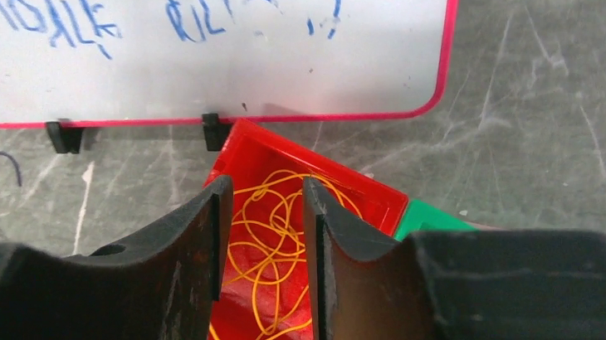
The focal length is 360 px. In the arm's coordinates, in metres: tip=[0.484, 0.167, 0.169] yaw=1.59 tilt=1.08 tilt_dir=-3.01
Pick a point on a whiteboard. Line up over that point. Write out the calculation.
Whiteboard: at (85, 33)
Spot straight below the gripper: (312, 199)
Error right in the picture ≈ -0.152 m
Error up in the picture ≈ 0.114 m
Picture right, in the arm's axes = (cos(yaw), sin(yaw)) = (cos(1.59), sin(1.59)) = (-0.019, 1.000)
Picture up, in the arm's axes = (-sin(yaw), cos(yaw)) = (-1.000, -0.019)
Move = error right × picture right + error up × picture up = -0.152 × (-0.019, 1.000) + 0.114 × (-1.000, -0.019) = (-0.111, -0.154) m
Target = tip + move = (0.484, 0.167) + (-0.111, -0.154) = (0.373, 0.013) m
Distance to move = √((-0.111)² + (-0.154)²) = 0.190 m
Lined up already (within 0.02 m)? 0.190 ≥ 0.02, so no
